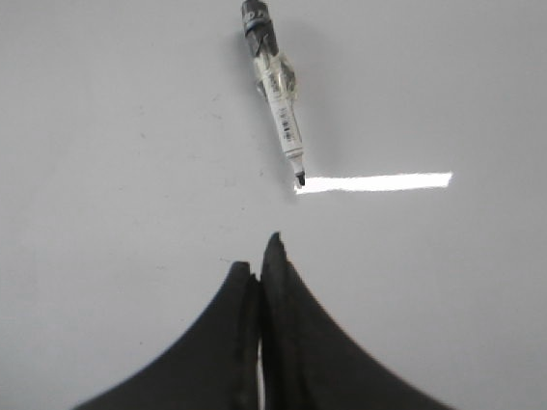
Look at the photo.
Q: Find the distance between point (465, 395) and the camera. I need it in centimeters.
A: 34.8 centimeters.
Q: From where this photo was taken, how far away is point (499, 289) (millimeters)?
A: 351 millimeters.
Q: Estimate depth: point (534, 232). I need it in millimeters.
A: 353 millimeters.
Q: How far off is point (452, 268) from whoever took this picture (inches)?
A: 13.8 inches.
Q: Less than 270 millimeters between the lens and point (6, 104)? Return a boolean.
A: False
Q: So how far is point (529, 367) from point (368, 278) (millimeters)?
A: 130 millimeters.
